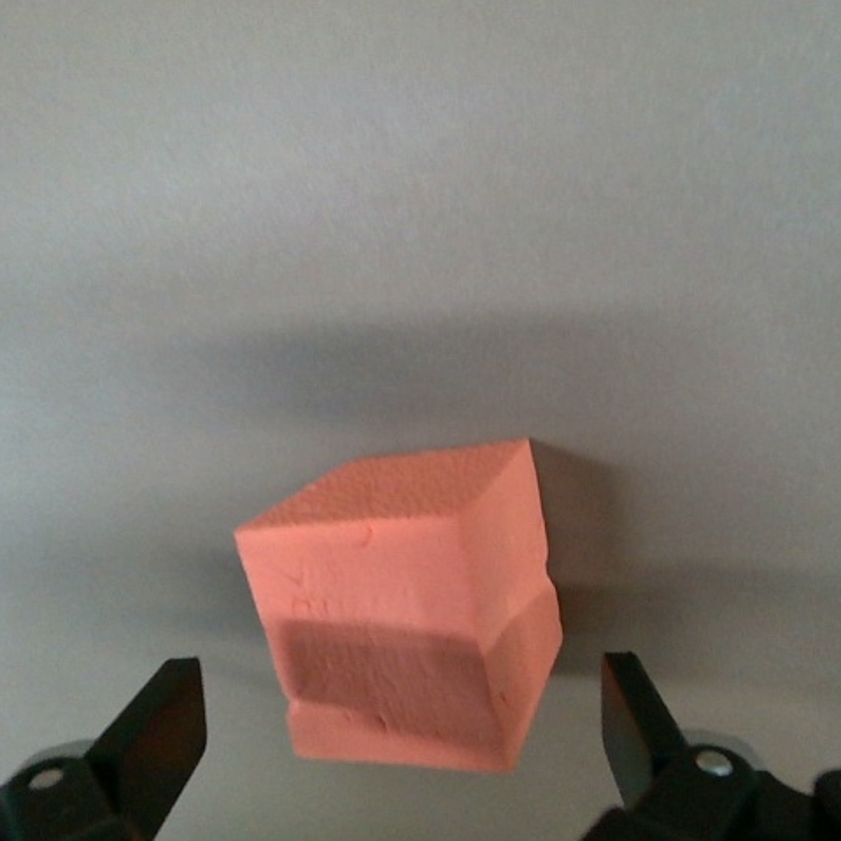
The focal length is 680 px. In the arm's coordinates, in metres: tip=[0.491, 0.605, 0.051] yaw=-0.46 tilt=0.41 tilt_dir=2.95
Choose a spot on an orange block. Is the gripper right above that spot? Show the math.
Orange block: pixel (410, 605)
Where the gripper would land: (404, 670)
Error right in the image ≈ 0.010 m
Error up in the image ≈ 0.027 m
Image right, in the arm's axes = (cos(yaw), sin(yaw)) = (cos(-0.46), sin(-0.46)) = (0.896, -0.444)
Image up, in the arm's axes = (-sin(yaw), cos(yaw)) = (0.444, 0.896)
Move = error right × image right + error up × image up = 0.010 × (0.896, -0.444) + 0.027 × (0.444, 0.896) = (0.021, 0.020) m
Goal = tip + move = (0.491, 0.605) + (0.021, 0.020) = (0.512, 0.625) m
Length of the move = √(0.021² + 0.020²) = 0.029 m
Lined up (within 0.02 m)? 0.029 ≥ 0.02, so no
